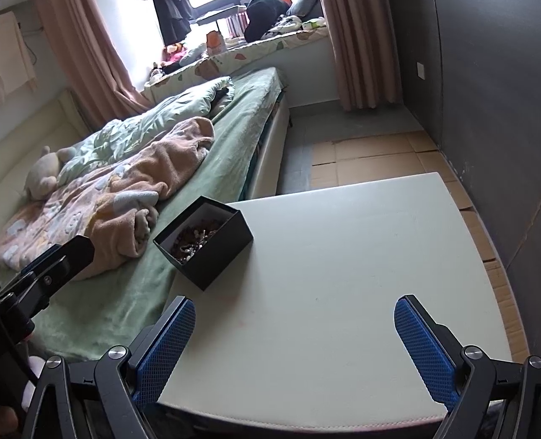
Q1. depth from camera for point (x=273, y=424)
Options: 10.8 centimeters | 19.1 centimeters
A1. 19.1 centimeters

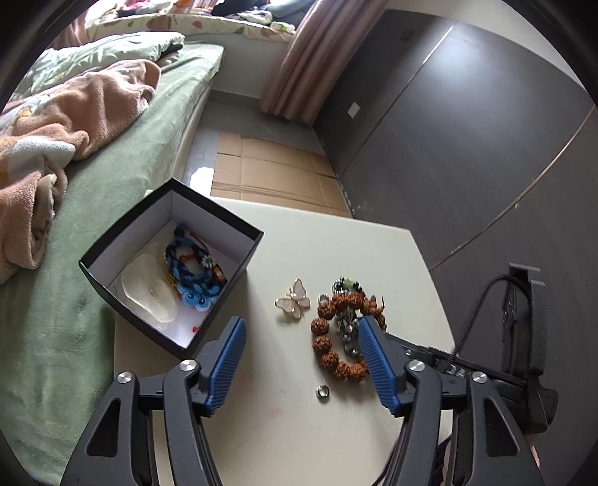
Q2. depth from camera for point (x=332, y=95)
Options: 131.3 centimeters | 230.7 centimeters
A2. 131.3 centimeters

